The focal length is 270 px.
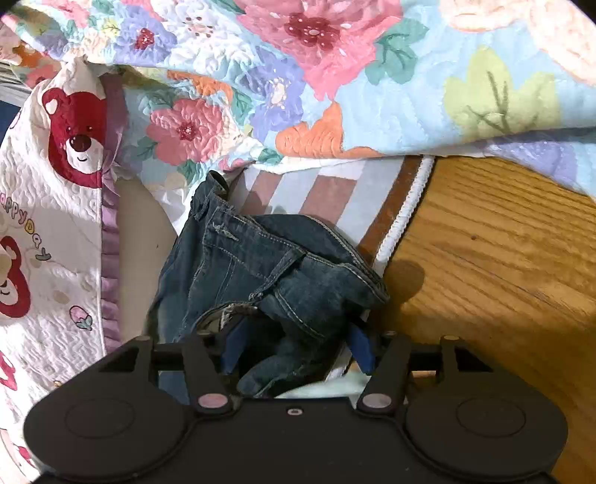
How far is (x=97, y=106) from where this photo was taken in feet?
1.268

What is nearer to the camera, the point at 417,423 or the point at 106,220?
the point at 417,423

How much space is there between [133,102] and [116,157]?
12.4 centimetres

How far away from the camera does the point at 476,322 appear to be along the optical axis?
9.1 centimetres

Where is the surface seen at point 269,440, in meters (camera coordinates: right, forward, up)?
(-0.005, 0.047, -0.036)

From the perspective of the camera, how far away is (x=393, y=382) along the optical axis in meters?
0.065

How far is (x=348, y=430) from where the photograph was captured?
1.96 inches

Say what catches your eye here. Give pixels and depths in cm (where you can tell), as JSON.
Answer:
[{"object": "floral quilt", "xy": [335, 75]}, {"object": "wooden floor", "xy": [503, 261], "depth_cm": 8.8}, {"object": "white bear-print quilt", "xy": [48, 186]}, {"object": "striped bedsheet", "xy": [327, 186]}]

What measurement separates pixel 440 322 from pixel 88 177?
63.4 centimetres

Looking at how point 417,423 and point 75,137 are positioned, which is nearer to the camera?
point 417,423

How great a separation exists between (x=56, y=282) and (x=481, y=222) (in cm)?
78.8

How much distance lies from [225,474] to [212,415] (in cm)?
1.7

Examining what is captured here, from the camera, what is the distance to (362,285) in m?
0.120

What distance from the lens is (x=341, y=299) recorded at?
0.125m

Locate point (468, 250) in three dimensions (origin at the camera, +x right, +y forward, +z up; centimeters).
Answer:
(7.5, 10.2, 0.5)

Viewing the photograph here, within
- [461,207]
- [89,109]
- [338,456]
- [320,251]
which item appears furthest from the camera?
[89,109]

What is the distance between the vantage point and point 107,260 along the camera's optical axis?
22.14 inches

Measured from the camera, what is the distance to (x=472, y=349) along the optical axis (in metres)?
0.079
